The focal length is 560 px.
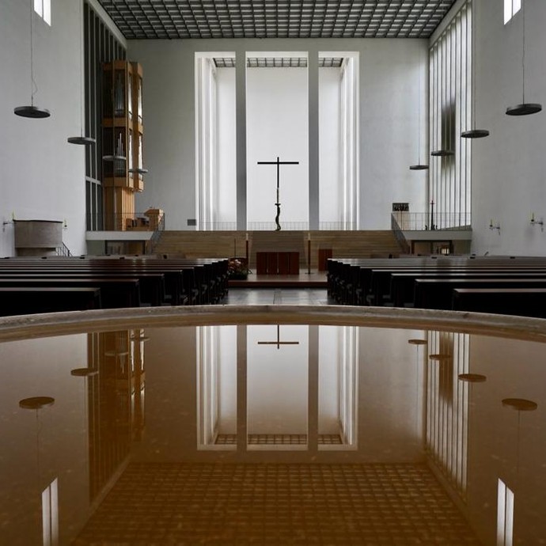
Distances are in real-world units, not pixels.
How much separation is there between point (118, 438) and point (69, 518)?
192mm

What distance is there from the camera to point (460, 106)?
66.6ft

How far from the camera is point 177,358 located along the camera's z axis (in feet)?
3.67

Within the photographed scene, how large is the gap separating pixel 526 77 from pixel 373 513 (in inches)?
634

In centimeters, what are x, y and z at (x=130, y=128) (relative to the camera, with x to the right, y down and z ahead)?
(-555, -561, 2180)

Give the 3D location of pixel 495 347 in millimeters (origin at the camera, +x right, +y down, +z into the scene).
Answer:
(479, 161, 1206)

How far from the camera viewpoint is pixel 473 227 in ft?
61.9

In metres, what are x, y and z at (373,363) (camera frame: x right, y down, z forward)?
(0.20, 0.18, 1.09)

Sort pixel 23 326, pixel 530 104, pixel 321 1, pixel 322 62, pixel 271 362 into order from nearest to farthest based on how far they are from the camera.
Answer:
pixel 271 362 → pixel 23 326 → pixel 530 104 → pixel 321 1 → pixel 322 62

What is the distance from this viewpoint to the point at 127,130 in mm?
21344

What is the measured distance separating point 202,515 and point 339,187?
28.6 meters

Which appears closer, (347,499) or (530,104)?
(347,499)

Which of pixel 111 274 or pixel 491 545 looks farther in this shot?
pixel 111 274

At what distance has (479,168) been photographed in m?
18.0

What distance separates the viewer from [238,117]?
960 inches

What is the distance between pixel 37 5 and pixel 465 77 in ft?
45.5

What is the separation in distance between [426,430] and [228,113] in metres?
29.3

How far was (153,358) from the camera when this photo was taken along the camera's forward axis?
110cm

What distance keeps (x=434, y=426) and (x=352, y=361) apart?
0.41m

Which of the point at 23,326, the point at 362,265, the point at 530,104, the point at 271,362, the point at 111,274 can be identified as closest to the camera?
the point at 271,362

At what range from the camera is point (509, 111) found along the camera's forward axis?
10852 millimetres

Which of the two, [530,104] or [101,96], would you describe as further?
[101,96]

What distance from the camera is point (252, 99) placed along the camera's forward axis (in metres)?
28.6
